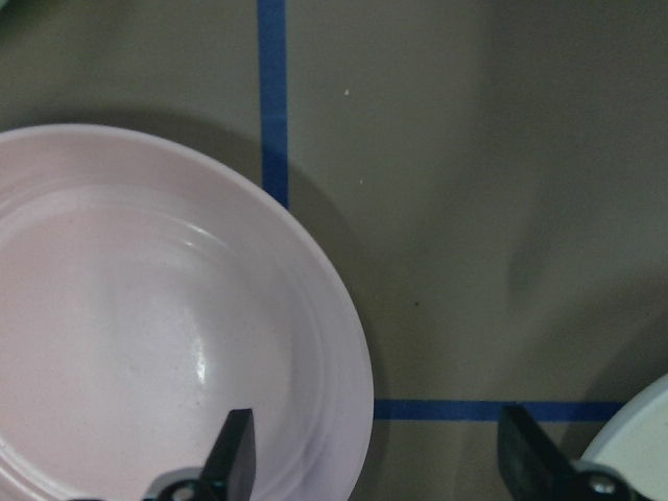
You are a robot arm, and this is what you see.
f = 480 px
am i right that the spot at x=216, y=429 is further from camera than the spot at x=238, y=36
a. No
b. Yes
b
Tell me how far it is between the spot at x=248, y=184 and the spot at x=238, y=36.
a. 2 inches
b. 4 inches
c. 1 inch
a
depth of the spot at x=521, y=476
a. 5 inches
b. 9 inches
c. 31 inches
d. 17 inches
a
Less than 20 inches between the lens and the spot at x=225, y=37?
a. Yes
b. No
a
Find the distance between the spot at x=154, y=296 and the camera.
a. 15 inches
b. 8 inches
b
Relative to the camera, is the spot at x=248, y=184 nearer than the spot at x=511, y=247?
a. Yes
b. No
a
